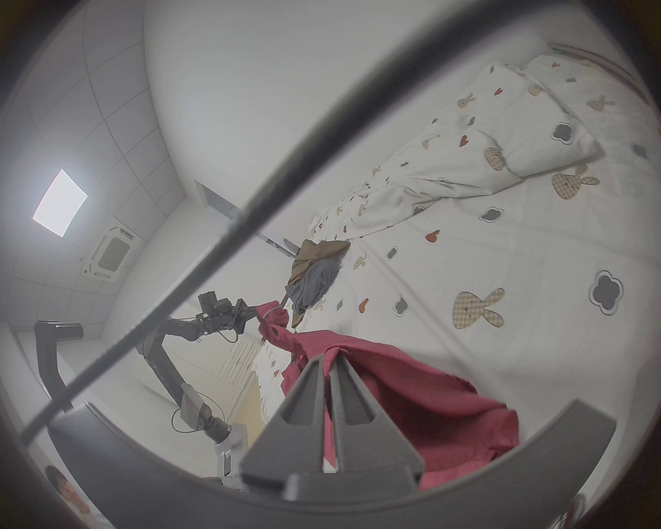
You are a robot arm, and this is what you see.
**Question:** At what distance from the camera does the surface at x=395, y=335 appear? Roughly is fine. Reply in plain English.
**Answer:** It's 0.3 metres away.

**Question:** At what distance from the camera does the surface at x=220, y=169 appear? Roughly is fine. Reply in plain English.
**Answer:** It's 1.7 metres away.

**Question:** At what distance from the camera does the surface at x=218, y=214 appear? Roughly is fine. Reply in plain English.
**Answer:** It's 3.1 metres away.

**Question:** At what distance from the camera does the surface at x=252, y=376 appear? Roughly is fine. Reply in plain English.
**Answer:** It's 2.5 metres away.

**Question:** At what distance from the camera does the surface at x=189, y=246 appear? Roughly is fine. Reply in plain English.
**Answer:** It's 2.7 metres away.

**Question:** At what distance from the camera does the surface at x=423, y=277 appear? Roughly is fine. Reply in plain English.
**Answer:** It's 0.3 metres away.

**Question:** depth of the surface at x=394, y=257
Roughly is fine. Reply in plain English.
**Answer:** The depth is 0.5 metres.

**Question:** Measure the straight-line distance from the surface at x=252, y=376 to the surface at x=394, y=257. Roughly is fine. Reply in plain English.
**Answer:** Estimated: 3.0 metres.

